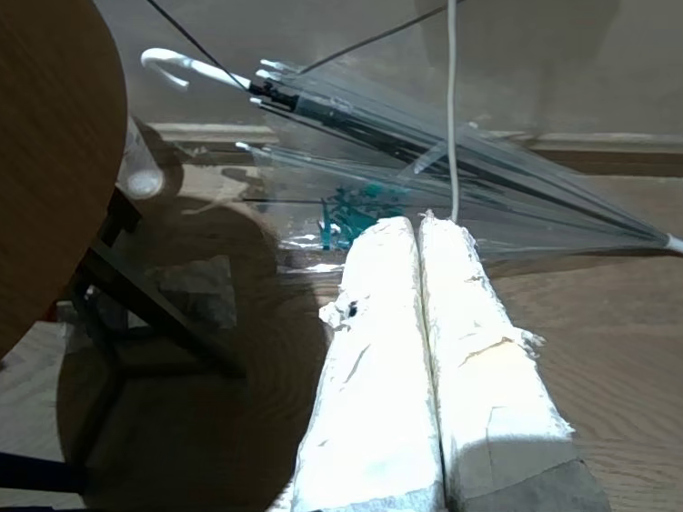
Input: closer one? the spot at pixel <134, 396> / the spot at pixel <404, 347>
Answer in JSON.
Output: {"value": "spot at pixel <404, 347>"}
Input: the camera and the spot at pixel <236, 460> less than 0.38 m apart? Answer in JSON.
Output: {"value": false}
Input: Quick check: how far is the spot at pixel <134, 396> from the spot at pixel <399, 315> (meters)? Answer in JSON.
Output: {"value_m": 0.731}
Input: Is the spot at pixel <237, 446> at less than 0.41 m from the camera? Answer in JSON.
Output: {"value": false}
